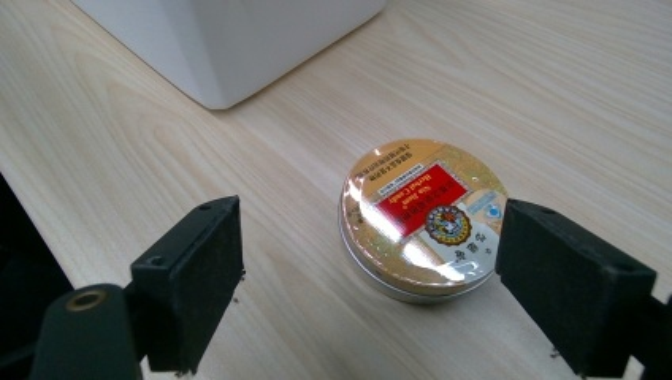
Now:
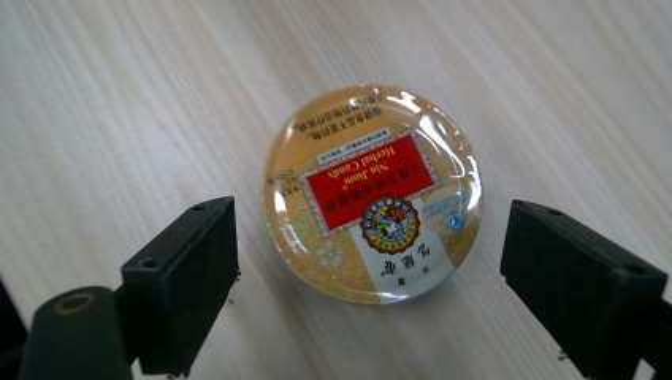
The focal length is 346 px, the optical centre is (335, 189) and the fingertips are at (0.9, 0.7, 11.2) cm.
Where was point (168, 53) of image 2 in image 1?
[239, 163]
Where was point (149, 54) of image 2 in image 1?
[225, 167]
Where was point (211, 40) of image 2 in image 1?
[268, 149]
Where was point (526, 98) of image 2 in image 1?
[504, 138]
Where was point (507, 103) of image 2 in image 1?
[492, 144]
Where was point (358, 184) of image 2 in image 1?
[413, 202]
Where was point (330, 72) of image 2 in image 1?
[358, 149]
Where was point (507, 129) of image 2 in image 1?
[500, 160]
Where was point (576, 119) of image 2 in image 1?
[544, 143]
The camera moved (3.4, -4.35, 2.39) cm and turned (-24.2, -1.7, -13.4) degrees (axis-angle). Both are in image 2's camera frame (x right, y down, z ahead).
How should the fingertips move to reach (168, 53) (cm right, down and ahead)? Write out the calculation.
Same point in image 1: (239, 163)
Lens distortion: small
With the camera's turn undone = (239, 163) rotated by (24.2, 1.7, 13.4) degrees = (265, -22)
Shift in x = 265 − 168 = 97 px
Pixels from centre = 265 − 335 = -70 px
Depth = (focal length × move right − pixels from centre × move ahead) / shift = (346 × 3.4 − (-70) × 2.39) / 97 = (1176.4 − (-167.3)) / 97 = 1343.7 / 97 = 13.9 cm
Right of the camera ≈ -6.8 cm
Down from the camera ≈ -5.6 cm
Offset = (right, down, depth) − fingertips = (-6.8, -5.6, 13.9) − (0.9, 0.7, 11.2) = (-7.7, -6.3, 2.7) cm
Between the fingers? no
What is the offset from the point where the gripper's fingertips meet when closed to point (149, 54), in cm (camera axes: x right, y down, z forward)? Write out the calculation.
Same point in image 1: (225, 167)
Lens distortion: small
With the camera's turn undone = (225, 167) rotated by (24.2, 1.7, 13.4) degrees = (249, -20)
Shift in x = 249 − 149 = 100 px
Pixels from centre = 249 − 335 = -86 px
Depth = (focal length × move right − pixels from centre × move ahead) / shift = (346 × 3.4 − (-86) × 2.39) / 100 = (1176.4 − (-205.54)) / 100 = 1381.94 / 100 = 13.8 cm
Right of the camera = (x − centre x) × depth / focal length = (149 − 335) × 13.8 / 346 = -7.4 cm
Down from the camera = (y − centre y) × depth / focal length = (54 − 189) × 13.8 / 346 = -5.4 cm
Offset = (right, down, depth) − fingertips = (-7.4, -5.4, 13.8) − (0.9, 0.7, 11.2) = (-8.3, -6.1, 2.6) cm
Between the fingers? no
